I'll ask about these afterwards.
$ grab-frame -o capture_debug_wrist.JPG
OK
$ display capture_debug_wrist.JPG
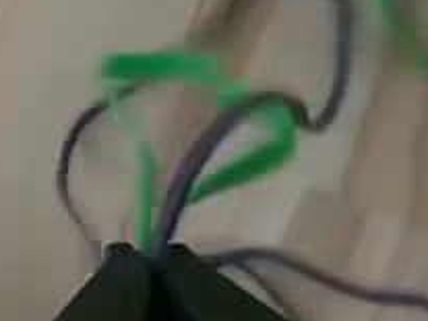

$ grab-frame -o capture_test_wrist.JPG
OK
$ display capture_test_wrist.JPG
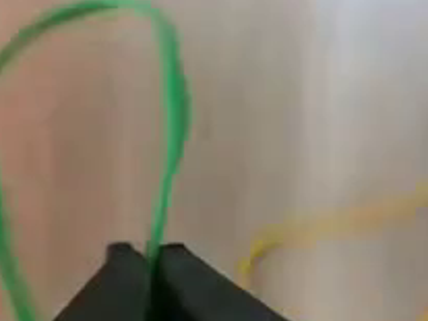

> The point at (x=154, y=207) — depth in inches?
about 5.9 inches
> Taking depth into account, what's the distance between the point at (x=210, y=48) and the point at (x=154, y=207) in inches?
about 1.5 inches
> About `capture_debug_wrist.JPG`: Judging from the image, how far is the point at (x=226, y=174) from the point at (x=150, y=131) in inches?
about 1.0 inches
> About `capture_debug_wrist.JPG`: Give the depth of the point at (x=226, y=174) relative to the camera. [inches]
about 7.5 inches
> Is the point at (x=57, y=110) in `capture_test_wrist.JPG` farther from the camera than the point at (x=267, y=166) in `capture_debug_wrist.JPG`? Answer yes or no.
no
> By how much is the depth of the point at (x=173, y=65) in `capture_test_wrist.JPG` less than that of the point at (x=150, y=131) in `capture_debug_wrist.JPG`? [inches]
1.5 inches
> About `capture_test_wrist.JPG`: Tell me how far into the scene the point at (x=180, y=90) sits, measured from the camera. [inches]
about 5.8 inches
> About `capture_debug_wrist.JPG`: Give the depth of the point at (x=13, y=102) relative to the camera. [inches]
about 7.2 inches
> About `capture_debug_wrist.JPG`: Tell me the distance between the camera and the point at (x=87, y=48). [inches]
about 7.0 inches
